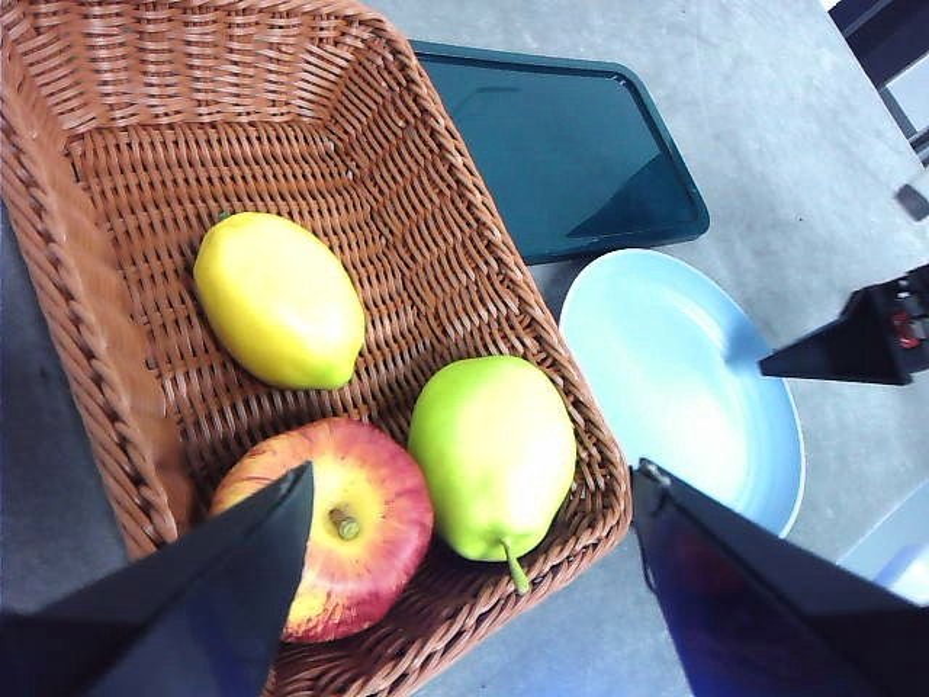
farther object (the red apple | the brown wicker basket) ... The brown wicker basket
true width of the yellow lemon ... 8.0 cm
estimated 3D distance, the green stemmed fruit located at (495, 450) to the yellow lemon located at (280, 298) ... 10.0 cm
